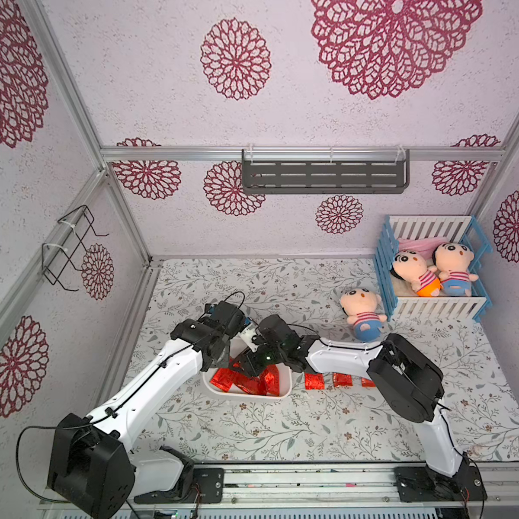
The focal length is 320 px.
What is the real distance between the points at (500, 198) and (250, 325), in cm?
88.4
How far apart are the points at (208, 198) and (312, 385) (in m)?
0.691
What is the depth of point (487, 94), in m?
0.847
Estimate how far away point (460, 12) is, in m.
0.722
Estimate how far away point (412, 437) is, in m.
0.831
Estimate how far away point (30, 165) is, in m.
0.712
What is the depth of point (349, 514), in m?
0.723
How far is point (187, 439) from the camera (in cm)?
82.5
